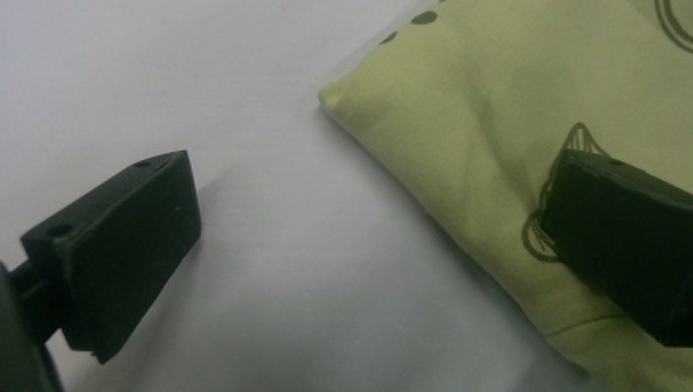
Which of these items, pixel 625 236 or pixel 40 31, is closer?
pixel 625 236

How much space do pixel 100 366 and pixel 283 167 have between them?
68mm

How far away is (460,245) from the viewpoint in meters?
0.095

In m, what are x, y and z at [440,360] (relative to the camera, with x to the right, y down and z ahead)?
(0.025, 0.043, 0.093)

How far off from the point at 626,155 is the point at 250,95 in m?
0.104

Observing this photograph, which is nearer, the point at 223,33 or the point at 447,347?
the point at 447,347

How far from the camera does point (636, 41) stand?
9.2cm

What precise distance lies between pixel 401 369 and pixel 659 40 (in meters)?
0.110

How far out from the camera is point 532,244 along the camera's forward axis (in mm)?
79

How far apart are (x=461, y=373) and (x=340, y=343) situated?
0.033m

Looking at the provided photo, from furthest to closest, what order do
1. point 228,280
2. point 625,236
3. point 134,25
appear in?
1. point 134,25
2. point 228,280
3. point 625,236

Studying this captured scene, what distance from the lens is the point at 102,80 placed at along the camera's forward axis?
10.7 cm

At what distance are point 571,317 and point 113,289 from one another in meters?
0.091

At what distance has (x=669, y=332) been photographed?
61 mm

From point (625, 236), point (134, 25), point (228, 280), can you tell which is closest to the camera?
point (625, 236)

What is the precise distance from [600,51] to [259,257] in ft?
0.341

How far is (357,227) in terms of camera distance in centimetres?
10.1

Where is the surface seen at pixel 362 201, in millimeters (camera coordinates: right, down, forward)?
(5, 2, 103)

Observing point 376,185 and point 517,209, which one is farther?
point 376,185

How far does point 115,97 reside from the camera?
0.349 ft

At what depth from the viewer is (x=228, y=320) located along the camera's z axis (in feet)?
0.297

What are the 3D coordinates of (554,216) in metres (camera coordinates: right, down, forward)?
(0.047, 0.005, 0.079)

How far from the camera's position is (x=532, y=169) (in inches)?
3.24
